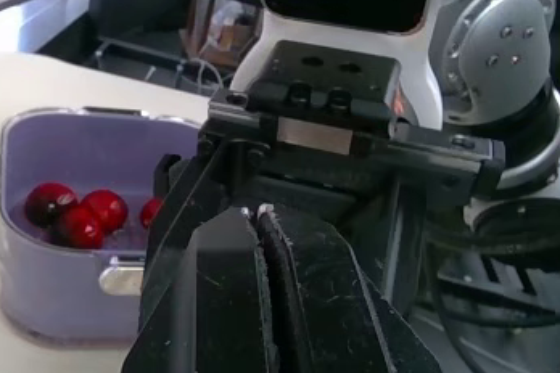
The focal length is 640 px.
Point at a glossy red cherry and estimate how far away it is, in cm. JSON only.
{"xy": [103, 203], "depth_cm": 39.7}
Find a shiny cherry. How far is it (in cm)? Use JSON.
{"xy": [50, 200], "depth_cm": 38.6}
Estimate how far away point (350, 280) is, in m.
0.070
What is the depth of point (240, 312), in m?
0.066
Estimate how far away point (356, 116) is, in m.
0.146
